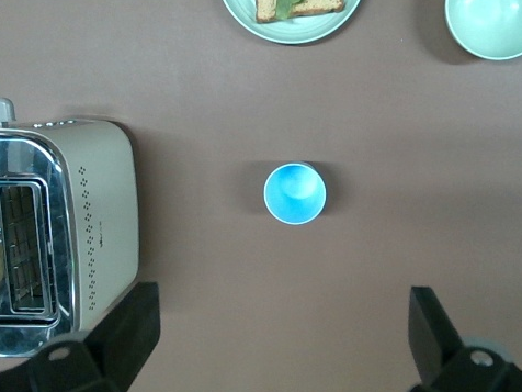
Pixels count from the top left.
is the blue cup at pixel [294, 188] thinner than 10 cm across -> yes
